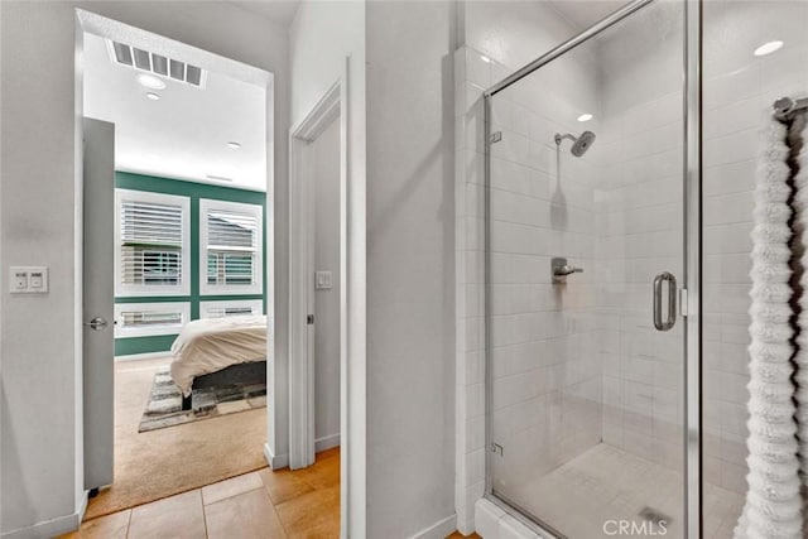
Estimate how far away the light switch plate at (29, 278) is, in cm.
149.7
